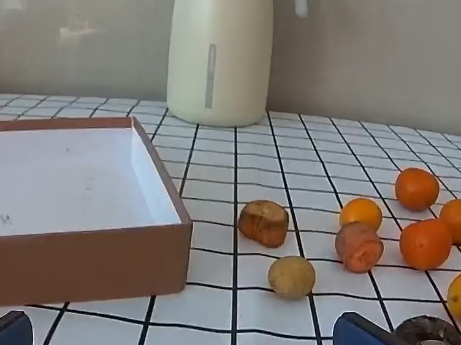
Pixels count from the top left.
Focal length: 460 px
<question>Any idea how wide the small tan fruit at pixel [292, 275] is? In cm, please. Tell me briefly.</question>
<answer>It's about 2.9 centimeters across.</answer>
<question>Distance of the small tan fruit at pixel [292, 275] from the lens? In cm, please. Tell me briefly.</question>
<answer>It's about 25.6 centimeters away.</answer>
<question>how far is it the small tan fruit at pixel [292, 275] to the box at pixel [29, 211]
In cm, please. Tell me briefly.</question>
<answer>Close to 20.1 centimeters.</answer>
